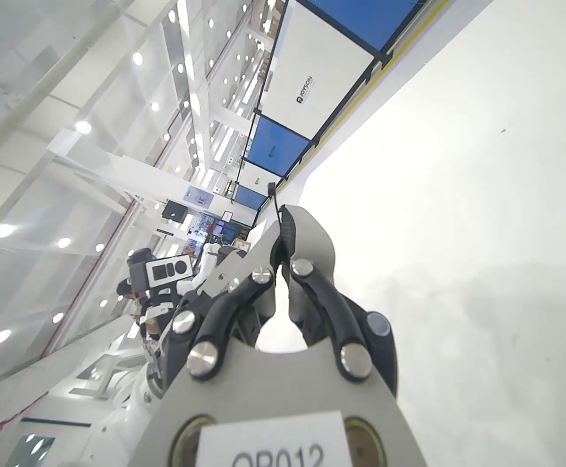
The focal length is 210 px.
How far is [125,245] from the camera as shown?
5.414 metres

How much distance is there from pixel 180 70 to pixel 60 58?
2297 millimetres

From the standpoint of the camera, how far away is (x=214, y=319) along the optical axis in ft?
0.211

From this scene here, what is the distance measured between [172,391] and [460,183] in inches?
10.87

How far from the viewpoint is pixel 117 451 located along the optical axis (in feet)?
0.659

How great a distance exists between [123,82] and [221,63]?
2766 millimetres

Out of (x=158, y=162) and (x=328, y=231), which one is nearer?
(x=328, y=231)

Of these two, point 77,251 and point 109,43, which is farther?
point 77,251

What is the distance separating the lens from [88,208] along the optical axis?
435.5 cm

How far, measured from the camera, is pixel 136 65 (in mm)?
3854

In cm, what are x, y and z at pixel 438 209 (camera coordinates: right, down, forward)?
(16.6, -1.5, 21.8)

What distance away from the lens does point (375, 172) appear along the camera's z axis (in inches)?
14.10

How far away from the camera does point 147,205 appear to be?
5479mm

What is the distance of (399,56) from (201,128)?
18.176ft

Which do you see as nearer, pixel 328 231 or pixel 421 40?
pixel 328 231

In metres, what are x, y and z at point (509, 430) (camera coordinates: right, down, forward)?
(0.133, 0.125, 0.117)

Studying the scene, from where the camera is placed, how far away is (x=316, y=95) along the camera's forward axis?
8.385 feet
